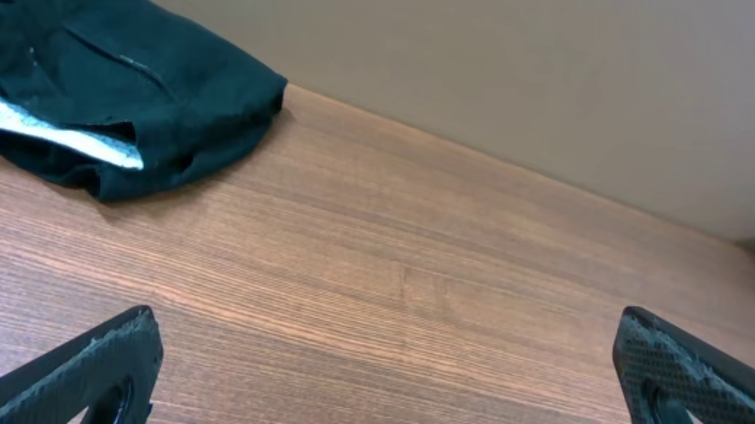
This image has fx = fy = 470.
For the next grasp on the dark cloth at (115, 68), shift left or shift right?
To line up with the dark cloth at (115, 68), the gripper must shift left.
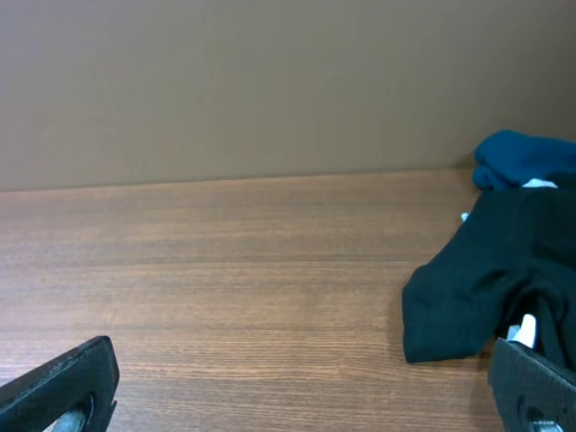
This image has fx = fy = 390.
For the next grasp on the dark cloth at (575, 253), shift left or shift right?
To line up with the dark cloth at (575, 253), the gripper must shift right.
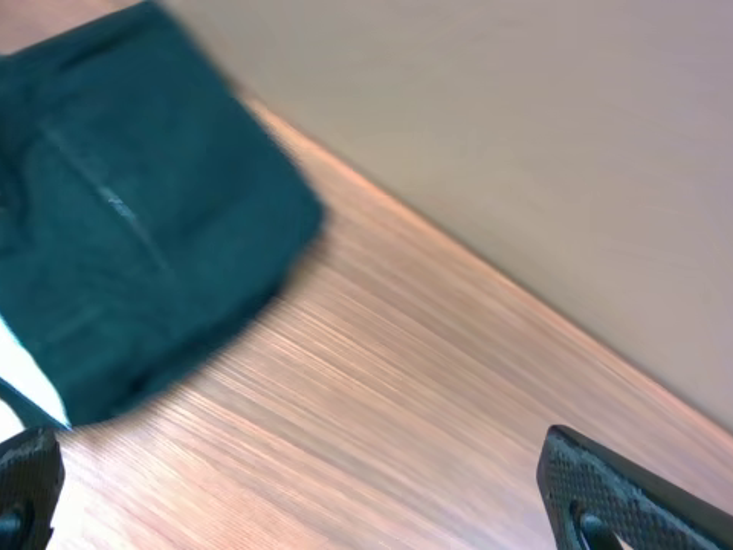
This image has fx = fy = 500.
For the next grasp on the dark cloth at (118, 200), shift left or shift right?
To line up with the dark cloth, the gripper must shift left.
